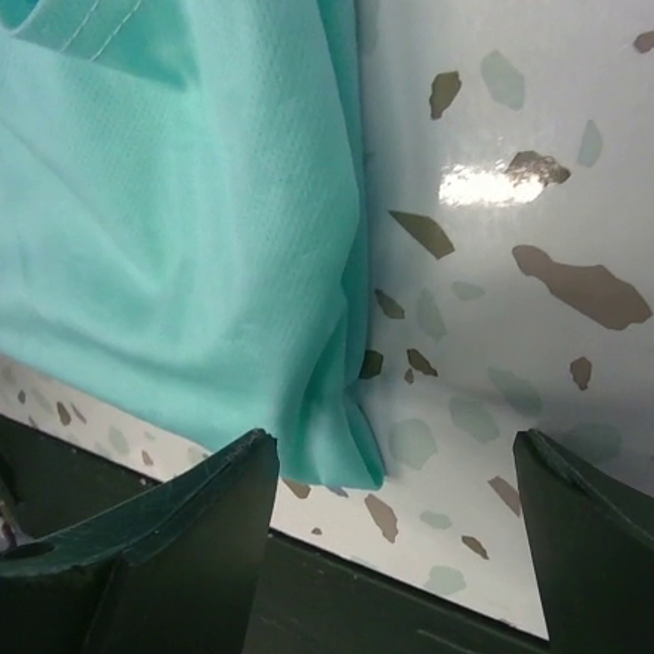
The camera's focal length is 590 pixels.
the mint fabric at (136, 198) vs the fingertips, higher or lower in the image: higher
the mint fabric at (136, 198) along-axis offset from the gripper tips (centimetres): 6.1
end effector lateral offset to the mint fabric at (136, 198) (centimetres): 7.3 left
